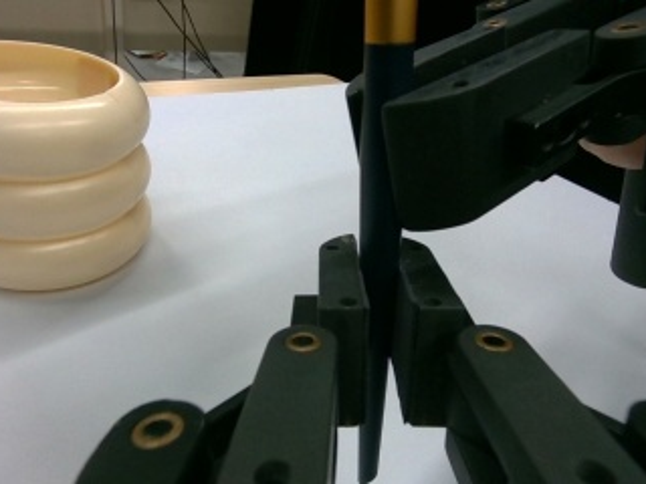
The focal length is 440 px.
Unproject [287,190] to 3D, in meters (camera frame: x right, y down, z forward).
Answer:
(-0.029, -0.043, 0.367)

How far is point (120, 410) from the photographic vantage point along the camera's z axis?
0.187m

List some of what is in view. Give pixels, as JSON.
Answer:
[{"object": "dark blue handle", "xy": [376, 202]}]

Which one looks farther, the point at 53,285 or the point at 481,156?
the point at 53,285

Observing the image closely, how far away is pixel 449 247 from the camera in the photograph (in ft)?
1.157

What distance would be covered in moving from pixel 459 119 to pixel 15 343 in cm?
22.0

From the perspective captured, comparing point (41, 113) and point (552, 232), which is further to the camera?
point (552, 232)

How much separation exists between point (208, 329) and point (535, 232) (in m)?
0.317

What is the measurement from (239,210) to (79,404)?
0.572 feet

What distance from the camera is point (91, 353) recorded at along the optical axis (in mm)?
206

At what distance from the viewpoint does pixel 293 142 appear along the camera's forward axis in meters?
0.448

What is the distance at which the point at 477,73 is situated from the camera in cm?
7.3

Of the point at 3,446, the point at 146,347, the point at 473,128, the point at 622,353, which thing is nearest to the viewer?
the point at 473,128

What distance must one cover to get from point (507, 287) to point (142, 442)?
0.315 metres

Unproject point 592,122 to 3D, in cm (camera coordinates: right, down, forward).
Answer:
(4.8, -2.2, 7.7)

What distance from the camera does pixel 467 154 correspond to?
6.8 centimetres

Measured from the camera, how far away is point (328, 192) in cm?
38.2

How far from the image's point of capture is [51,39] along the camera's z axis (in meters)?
1.400
